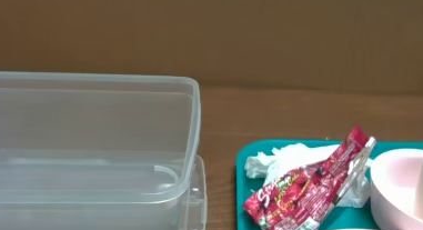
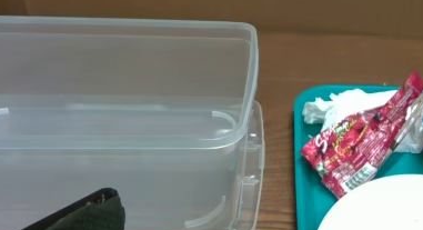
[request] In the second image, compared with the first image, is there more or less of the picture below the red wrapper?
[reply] More
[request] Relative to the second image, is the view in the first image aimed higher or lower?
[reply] Higher
